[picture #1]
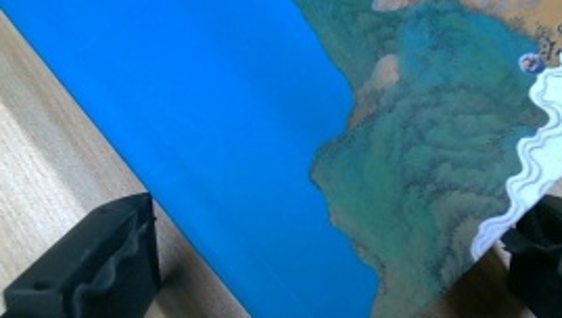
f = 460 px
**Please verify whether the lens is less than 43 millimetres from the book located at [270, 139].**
Nope

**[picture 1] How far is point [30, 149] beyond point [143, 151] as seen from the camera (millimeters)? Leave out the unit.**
30

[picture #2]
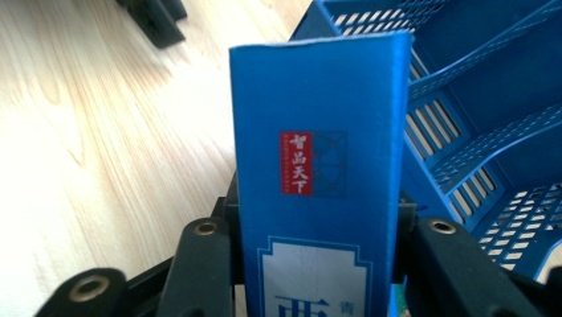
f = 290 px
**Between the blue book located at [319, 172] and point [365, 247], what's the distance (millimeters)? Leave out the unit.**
20

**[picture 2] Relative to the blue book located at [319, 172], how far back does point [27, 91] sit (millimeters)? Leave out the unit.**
134

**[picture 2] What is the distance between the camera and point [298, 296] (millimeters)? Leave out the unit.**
71

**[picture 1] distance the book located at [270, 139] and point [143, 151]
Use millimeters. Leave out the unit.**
24

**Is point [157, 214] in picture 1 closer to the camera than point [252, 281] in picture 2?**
Nope

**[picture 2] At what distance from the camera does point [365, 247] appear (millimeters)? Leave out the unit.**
64

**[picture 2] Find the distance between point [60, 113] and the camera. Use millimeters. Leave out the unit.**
200

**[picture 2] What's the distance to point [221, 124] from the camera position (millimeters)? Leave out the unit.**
251

